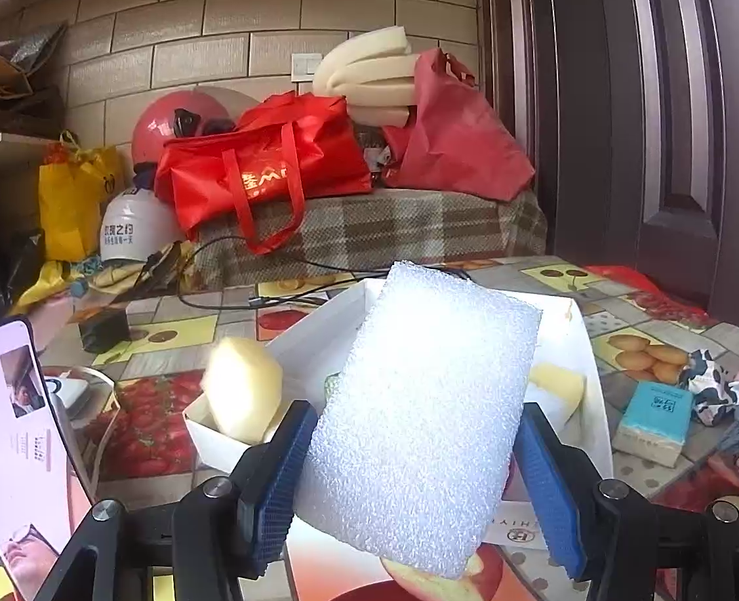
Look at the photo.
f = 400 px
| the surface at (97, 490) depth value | 20.6 centimeters |
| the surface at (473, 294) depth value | 12.2 centimeters |
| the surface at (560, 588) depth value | 13.9 centimeters |
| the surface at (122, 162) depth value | 84.2 centimeters |
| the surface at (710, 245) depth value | 59.2 centimeters |
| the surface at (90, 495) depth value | 17.0 centimeters |
